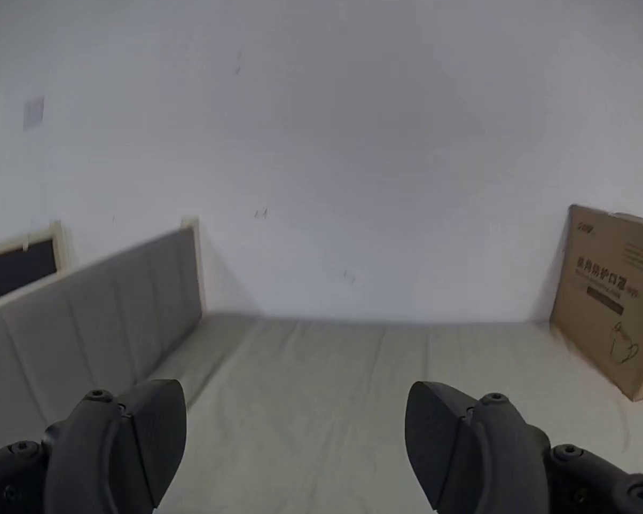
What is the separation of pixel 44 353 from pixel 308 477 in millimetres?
581

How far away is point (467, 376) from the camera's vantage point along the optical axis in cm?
78.8

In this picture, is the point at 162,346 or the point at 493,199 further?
the point at 493,199

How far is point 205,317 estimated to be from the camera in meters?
1.147

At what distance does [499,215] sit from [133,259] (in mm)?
1230

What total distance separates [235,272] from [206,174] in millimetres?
402

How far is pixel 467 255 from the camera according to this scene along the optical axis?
1071mm

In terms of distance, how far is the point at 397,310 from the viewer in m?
1.153

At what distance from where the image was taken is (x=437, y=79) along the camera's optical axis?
0.909 meters

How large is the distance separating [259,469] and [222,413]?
191mm

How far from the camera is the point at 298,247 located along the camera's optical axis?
1.124 metres

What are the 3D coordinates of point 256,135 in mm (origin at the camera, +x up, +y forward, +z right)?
(440, 1025, -230)

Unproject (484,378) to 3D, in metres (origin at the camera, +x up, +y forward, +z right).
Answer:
(-0.355, 0.772, 0.483)

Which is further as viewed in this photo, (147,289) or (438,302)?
(438,302)

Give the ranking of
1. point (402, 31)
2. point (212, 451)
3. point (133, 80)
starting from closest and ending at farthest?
point (212, 451)
point (402, 31)
point (133, 80)

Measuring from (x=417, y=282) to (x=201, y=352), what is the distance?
0.809 m

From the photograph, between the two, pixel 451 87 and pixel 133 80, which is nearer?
pixel 451 87

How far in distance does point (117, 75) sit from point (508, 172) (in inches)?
65.90

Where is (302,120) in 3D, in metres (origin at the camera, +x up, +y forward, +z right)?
(0.481, 0.998, -0.061)

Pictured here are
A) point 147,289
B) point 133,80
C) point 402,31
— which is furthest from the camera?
point 133,80

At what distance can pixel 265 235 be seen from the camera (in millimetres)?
1124

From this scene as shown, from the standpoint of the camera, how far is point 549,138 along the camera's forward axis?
91.2cm

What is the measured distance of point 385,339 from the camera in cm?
101.2
